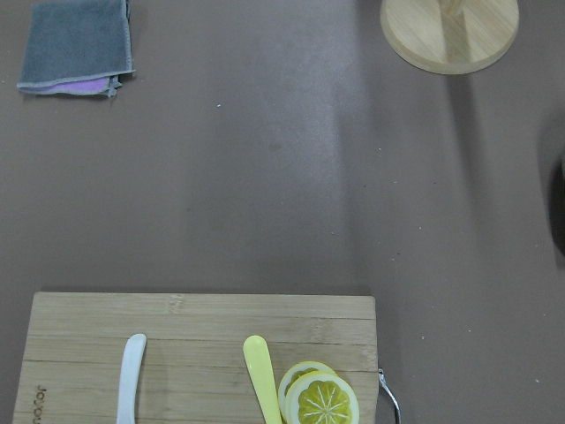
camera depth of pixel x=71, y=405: 36.7 cm
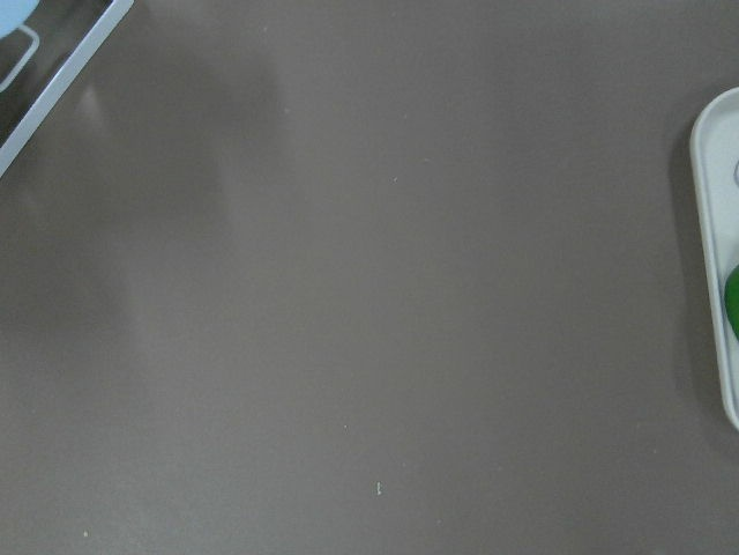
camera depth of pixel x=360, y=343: 33.4 cm
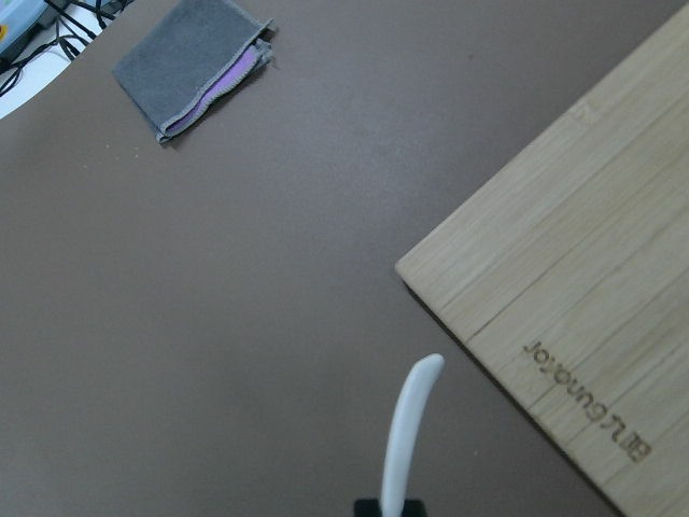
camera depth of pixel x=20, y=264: 43.4 cm
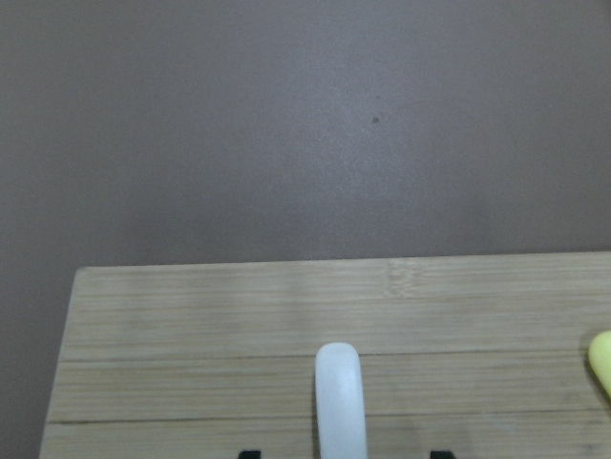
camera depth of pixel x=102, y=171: 23.5 cm
